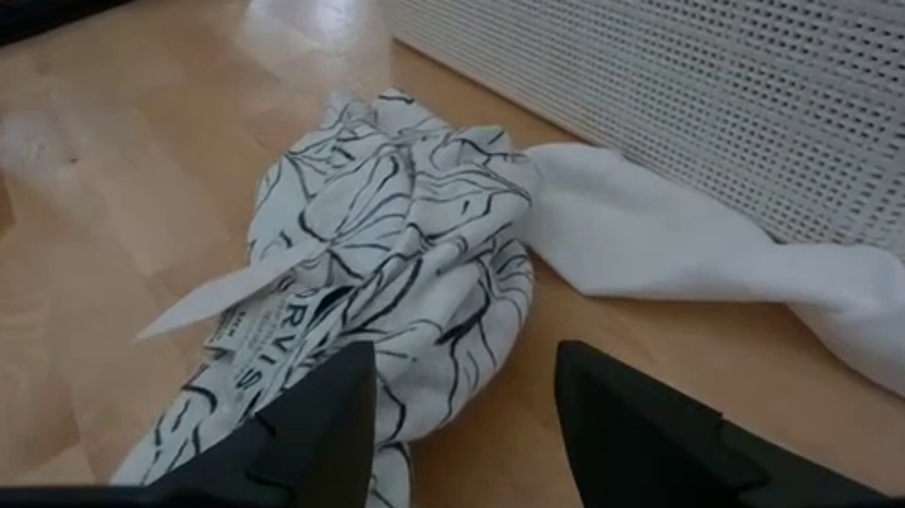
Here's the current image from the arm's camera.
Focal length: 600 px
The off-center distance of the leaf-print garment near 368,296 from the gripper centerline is 2 cm left.
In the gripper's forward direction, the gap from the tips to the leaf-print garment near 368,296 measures 6 cm.
